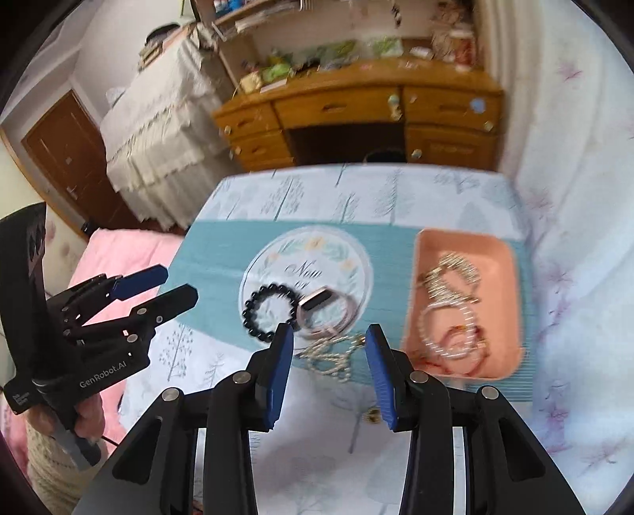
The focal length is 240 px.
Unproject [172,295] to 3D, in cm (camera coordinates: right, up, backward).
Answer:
(-11.3, -1.7, -15.2)

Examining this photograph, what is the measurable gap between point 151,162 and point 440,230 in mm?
1603

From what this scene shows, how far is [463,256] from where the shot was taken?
0.30 metres

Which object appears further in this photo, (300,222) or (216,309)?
(300,222)

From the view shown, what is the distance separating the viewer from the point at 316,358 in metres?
0.28

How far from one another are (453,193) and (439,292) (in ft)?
0.64

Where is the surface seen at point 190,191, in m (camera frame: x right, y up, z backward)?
(-0.841, 0.501, -1.267)

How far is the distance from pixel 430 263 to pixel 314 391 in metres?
0.22

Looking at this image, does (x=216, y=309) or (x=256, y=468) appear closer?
(x=256, y=468)

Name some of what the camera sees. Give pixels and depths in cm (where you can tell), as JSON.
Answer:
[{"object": "pale bead chain", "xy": [333, 355]}, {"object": "silver bangle", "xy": [327, 313]}, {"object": "pink tray", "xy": [507, 277], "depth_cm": 24.0}]

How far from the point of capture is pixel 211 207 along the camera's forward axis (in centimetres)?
52.3

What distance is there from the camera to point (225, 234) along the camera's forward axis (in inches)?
17.87

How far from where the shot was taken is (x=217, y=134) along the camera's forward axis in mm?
1030

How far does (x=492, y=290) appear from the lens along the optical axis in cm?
26.1

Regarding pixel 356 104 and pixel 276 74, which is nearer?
pixel 356 104

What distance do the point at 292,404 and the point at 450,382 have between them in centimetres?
18.3

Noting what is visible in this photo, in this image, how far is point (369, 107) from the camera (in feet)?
2.29

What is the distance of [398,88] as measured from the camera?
600mm
